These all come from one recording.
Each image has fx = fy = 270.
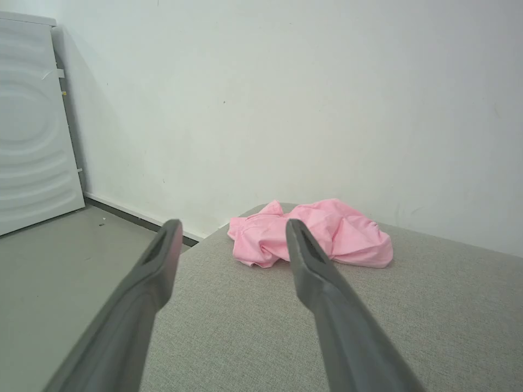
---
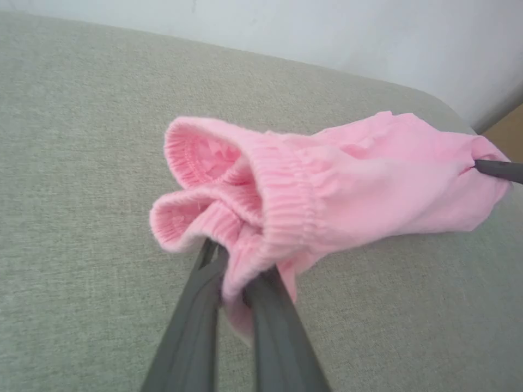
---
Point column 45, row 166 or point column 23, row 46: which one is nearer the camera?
Point column 45, row 166.
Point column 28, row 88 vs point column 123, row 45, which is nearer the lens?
Point column 28, row 88.
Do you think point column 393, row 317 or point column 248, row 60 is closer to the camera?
Point column 393, row 317.
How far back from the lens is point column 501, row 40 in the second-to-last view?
48.1cm.
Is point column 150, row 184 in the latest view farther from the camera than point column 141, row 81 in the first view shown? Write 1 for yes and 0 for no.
0
